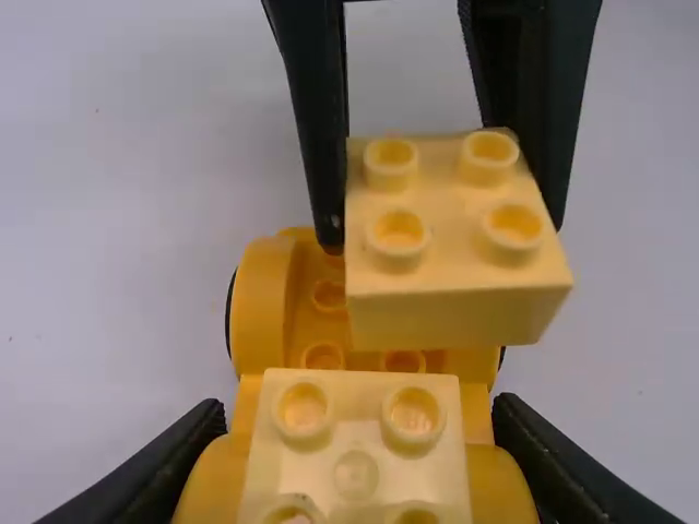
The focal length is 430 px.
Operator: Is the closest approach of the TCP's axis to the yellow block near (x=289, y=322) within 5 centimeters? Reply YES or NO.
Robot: YES.
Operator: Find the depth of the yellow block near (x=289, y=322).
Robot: 8.9 centimeters.
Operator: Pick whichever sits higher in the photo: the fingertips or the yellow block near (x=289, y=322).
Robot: The yellow block near (x=289, y=322).
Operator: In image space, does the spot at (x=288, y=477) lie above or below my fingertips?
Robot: Below.
